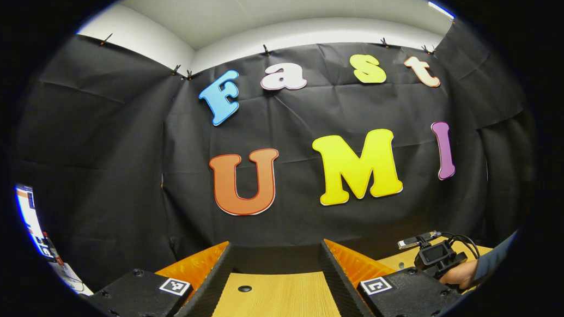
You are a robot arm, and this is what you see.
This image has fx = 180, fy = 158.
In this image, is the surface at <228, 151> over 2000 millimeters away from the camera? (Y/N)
N

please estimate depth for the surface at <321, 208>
The surface at <321, 208> sits about 604 millimeters away.

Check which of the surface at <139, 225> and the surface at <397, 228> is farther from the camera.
The surface at <397, 228>, by depth.

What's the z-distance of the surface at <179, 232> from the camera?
It's about 570 millimeters away.

